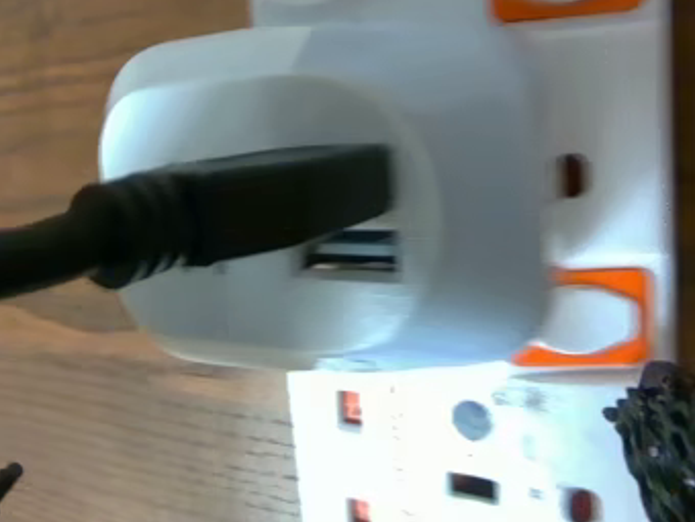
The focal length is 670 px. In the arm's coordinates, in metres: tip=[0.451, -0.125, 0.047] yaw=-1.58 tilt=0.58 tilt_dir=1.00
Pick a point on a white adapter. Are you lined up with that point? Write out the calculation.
White adapter: pixel (430, 301)
Spot straight below the gripper: (354, 369)
Offset right in the image: about 0.023 m
Offset up in the image: about 0.025 m
Image right, in the arm's axes = (cos(yaw), sin(yaw)) = (cos(-1.58), sin(-1.58)) = (-0.009, -1.000)
Image up, in the arm's axes = (-sin(yaw), cos(yaw)) = (1.000, -0.009)
Move = offset right * image right + offset up * image up = 0.023 * (-0.009, -1.000) + 0.025 * (1.000, -0.009) = (0.025, -0.023) m
Goal = tip + move = (0.451, -0.125) + (0.025, -0.023) = (0.476, -0.148) m
Length of the move = sqrt(0.025^2 + (-0.023)^2) = 0.034 m
Lined up (within 0.02 m)? 0.034 >= 0.02, so no
